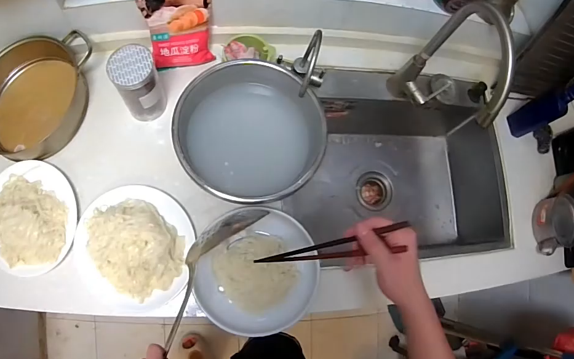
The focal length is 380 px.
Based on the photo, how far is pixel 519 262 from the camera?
809mm

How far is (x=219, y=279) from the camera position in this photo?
0.682 m

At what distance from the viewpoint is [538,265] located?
2.658ft

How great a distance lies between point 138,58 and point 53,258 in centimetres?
41.5

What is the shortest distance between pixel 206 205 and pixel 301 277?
8.95 inches

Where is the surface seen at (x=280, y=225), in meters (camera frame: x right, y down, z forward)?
(-0.012, 0.086, 0.708)

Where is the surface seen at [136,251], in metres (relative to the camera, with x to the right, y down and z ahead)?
(-0.264, 0.129, 0.624)

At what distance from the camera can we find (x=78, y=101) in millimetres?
688

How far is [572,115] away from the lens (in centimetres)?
79.7

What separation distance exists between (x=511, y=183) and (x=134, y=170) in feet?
2.940

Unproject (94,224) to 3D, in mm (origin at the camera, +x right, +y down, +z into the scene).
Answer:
(-355, 83, 634)

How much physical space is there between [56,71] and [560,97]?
1169mm

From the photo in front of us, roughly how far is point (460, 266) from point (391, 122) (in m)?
0.452

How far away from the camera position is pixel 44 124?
717 millimetres

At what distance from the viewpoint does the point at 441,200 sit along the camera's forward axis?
1.051 m

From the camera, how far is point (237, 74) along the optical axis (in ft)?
2.172

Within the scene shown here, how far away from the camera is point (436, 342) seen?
16.10 inches
